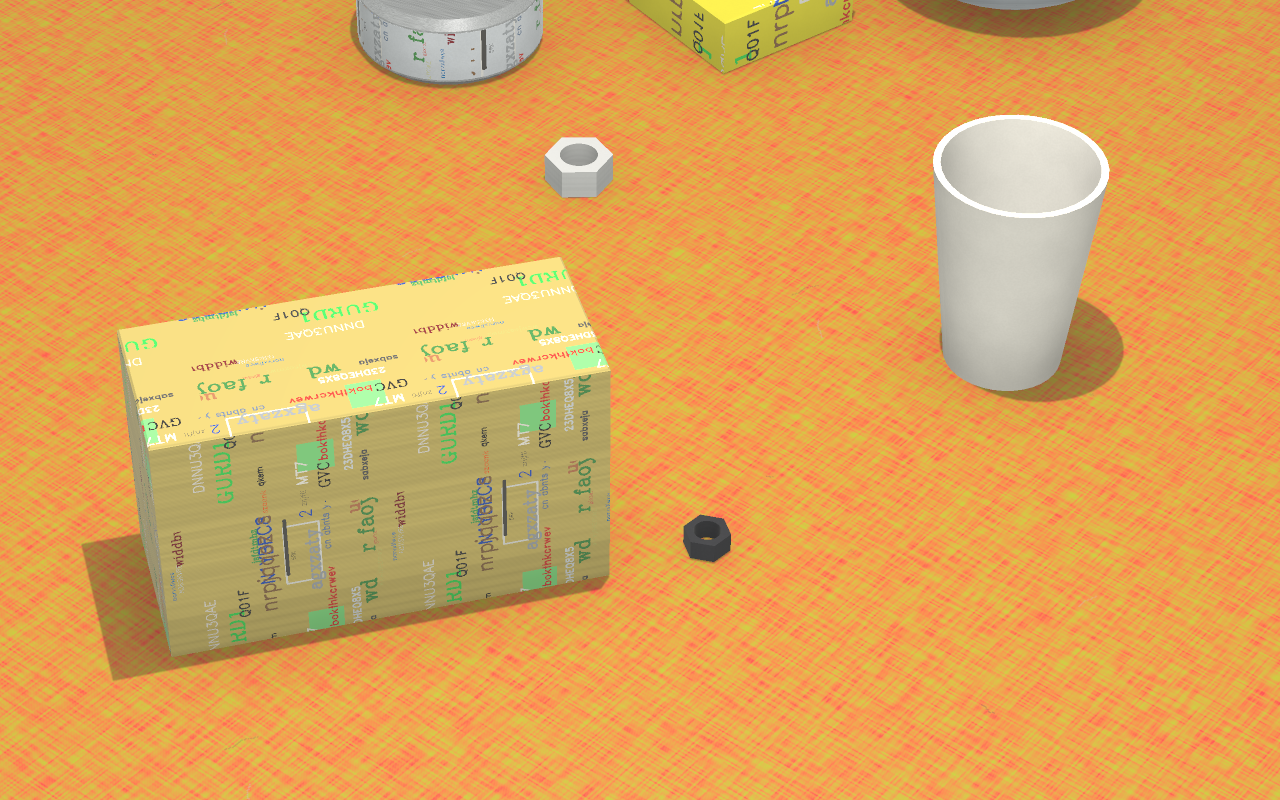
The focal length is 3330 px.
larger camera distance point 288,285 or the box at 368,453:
Point 288,285.
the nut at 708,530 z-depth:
4 feet.
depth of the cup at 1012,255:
4 feet.
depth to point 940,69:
5 feet.
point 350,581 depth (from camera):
4 feet.
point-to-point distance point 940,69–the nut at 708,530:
1 foot.
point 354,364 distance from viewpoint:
4 feet.
